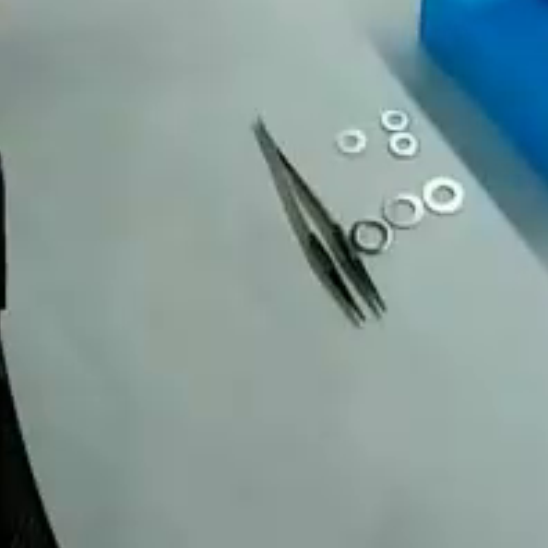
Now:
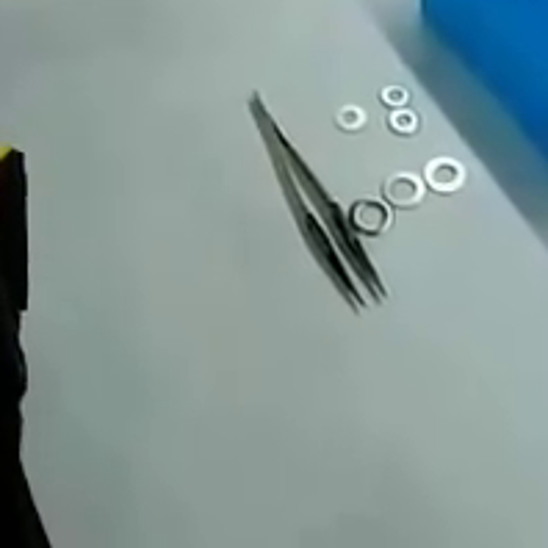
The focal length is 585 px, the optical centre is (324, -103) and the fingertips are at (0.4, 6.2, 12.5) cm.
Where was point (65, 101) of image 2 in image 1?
[69, 125]
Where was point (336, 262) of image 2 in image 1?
[338, 280]
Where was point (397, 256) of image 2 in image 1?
[397, 273]
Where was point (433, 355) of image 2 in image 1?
[433, 368]
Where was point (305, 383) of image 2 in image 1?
[309, 396]
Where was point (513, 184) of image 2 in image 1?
[510, 204]
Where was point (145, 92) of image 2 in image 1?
[150, 117]
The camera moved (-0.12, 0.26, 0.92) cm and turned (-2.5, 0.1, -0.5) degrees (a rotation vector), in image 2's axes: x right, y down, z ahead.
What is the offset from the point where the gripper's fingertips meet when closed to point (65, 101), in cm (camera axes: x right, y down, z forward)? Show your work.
Same point in image 1: (69, 125)
Lens distortion: too large to triangulate
Estimated depth ~ 27.1 cm
Right of the camera ~ -13.6 cm
Down from the camera ~ 10.6 cm
Offset = (right, down, depth) - fingertips = (-13.6, 10.6, 27.1) - (0.4, 6.2, 12.5) = (-14.0, 4.4, 14.6) cm
Is that point where the fingertips would close? no
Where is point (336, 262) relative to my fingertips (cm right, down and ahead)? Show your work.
Same point in image 1: (338, 280)
Lens distortion: too large to triangulate
Estimated depth ~ 20.7 cm
Right of the camera ~ 0.5 cm
Down from the camera ~ 15.0 cm
Offset = (right, down, depth) - fingertips = (0.5, 15.0, 20.7) - (0.4, 6.2, 12.5) = (0.1, 8.8, 8.2) cm
Is that point where the fingertips would close? no
